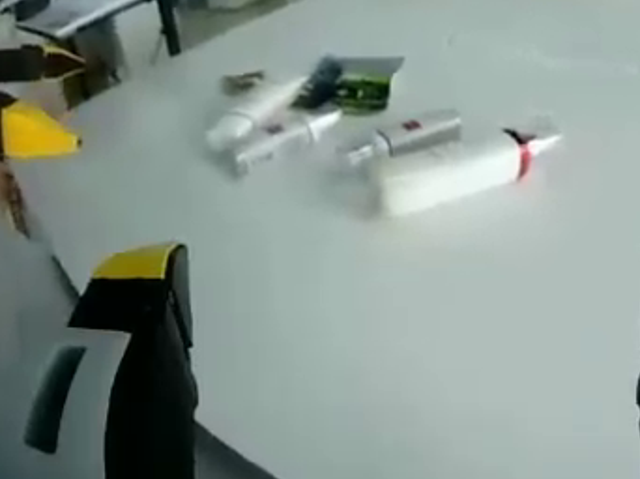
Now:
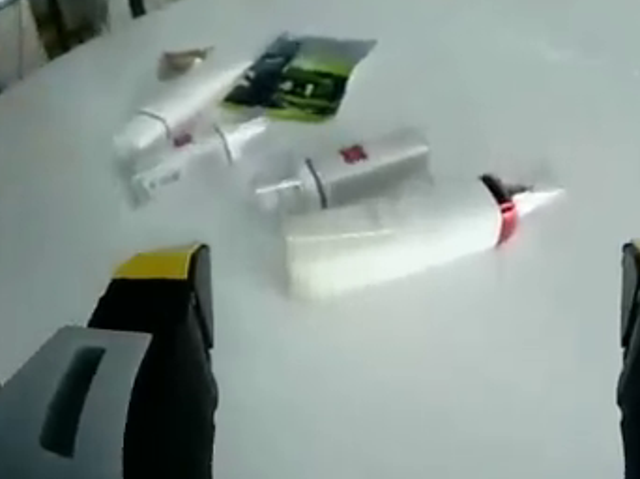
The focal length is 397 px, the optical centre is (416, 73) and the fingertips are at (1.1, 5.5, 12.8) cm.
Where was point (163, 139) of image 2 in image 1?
[253, 130]
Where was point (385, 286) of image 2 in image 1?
[442, 206]
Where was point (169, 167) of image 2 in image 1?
[264, 149]
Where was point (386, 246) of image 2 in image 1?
[441, 178]
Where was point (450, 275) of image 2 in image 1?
[488, 199]
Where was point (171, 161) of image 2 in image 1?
[265, 145]
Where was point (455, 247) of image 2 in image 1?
[489, 179]
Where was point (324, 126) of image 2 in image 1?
[379, 116]
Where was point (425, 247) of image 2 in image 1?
[469, 179]
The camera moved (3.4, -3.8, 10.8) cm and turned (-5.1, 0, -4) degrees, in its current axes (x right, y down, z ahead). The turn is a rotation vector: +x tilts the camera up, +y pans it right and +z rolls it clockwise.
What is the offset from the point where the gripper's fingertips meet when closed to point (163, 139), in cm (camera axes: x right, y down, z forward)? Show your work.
Match in image 1: (253, 130)
Lens distortion: too large to triangulate
Estimated depth ≈ 25.9 cm
Right of the camera ≈ -19.6 cm
Down from the camera ≈ 5.1 cm
From the fingertips = (right, down, depth) − fingertips = (-19.6, 5.1, 25.9) − (1.1, 5.5, 12.8) = (-20.7, -0.4, 13.1) cm
Would closing now pinch that exact spot? no
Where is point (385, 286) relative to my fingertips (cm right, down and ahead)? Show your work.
Match in image 1: (442, 206)
Lens distortion: too large to triangulate
Estimated depth ≈ 19.9 cm
Right of the camera ≈ -1.7 cm
Down from the camera ≈ 11.9 cm
From the fingertips = (right, down, depth) − fingertips = (-1.7, 11.9, 19.9) − (1.1, 5.5, 12.8) = (-2.8, 6.4, 7.1) cm
Would closing now pinch that exact spot? no
